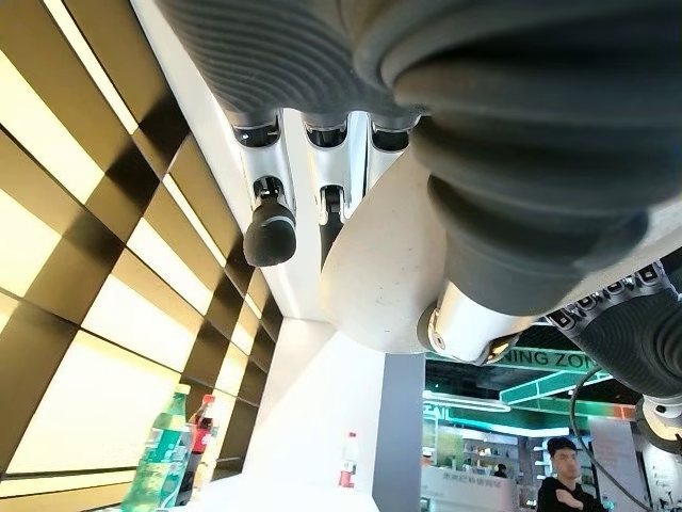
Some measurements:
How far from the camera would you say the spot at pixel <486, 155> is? About 2.4 inches
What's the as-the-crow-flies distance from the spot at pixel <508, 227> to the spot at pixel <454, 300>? About 1.5 inches
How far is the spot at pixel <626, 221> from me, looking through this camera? About 2.5 inches
